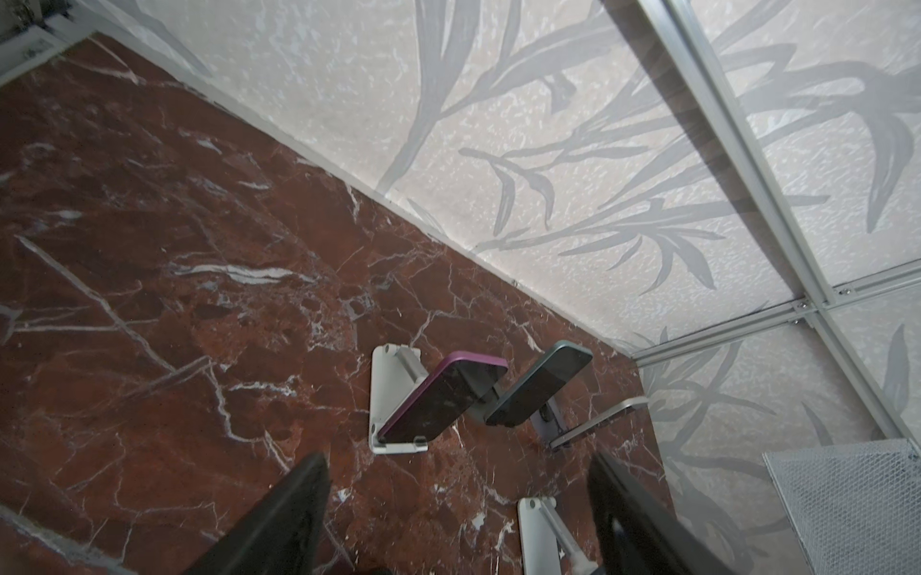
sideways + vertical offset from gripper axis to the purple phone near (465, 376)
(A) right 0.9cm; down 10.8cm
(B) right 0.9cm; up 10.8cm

(A)

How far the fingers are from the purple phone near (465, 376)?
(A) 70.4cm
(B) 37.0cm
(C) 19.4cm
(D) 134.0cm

(C)

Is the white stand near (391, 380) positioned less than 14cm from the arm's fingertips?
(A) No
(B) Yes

(A)

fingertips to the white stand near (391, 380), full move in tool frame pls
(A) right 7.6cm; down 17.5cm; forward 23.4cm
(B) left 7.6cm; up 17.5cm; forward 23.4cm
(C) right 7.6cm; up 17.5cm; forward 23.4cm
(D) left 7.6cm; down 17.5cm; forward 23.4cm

(D)

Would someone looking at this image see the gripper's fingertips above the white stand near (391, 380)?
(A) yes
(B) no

(B)

